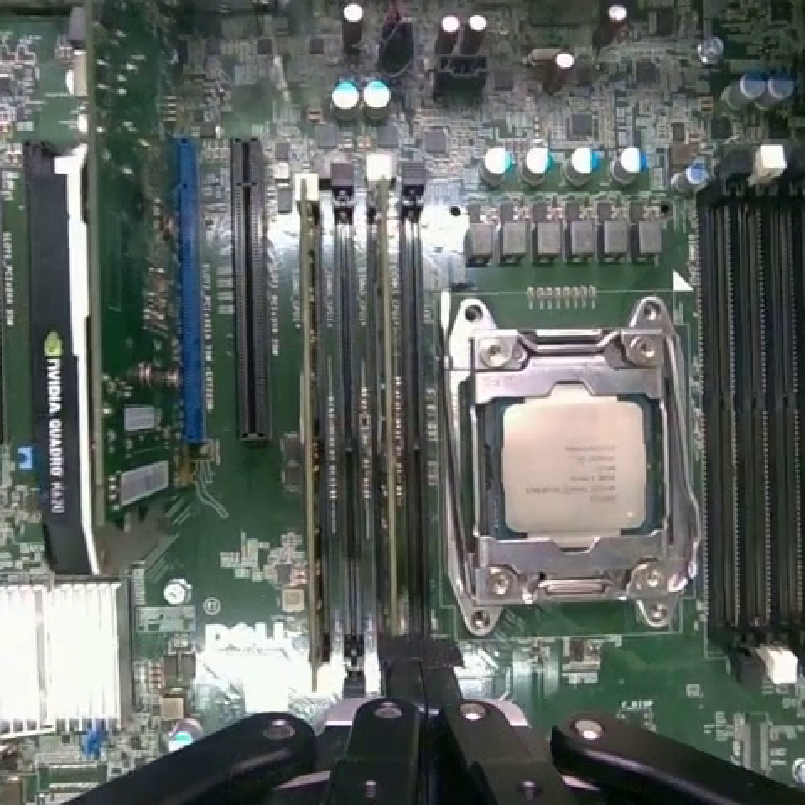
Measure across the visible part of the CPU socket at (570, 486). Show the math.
Physical size ≈ 8.2 cm
Endpoints: (568, 330), (573, 600)
Apparent size = sqrt((573 - 568)^2 + (600 - 330)^2) = 270 px
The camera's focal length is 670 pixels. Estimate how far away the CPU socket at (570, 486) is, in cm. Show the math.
Distance from the camera = focal length * physical size / apparent size = 670 * 8.2 / 270 = 20.3 cm
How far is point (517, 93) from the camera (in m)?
0.206
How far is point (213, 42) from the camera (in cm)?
20.3
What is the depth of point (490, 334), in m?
0.201
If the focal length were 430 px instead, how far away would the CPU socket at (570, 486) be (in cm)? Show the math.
Distance from the camera = focal length * physical size / apparent size = 430 * 8.2 / 270 = 13.1 cm
